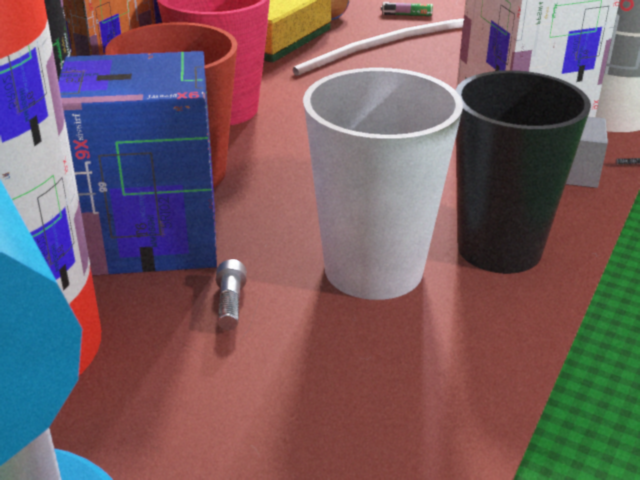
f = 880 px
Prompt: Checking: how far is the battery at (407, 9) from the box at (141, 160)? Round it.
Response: around 41 cm

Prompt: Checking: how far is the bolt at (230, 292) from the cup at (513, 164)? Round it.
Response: around 15 cm

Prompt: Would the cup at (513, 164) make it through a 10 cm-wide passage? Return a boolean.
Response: true

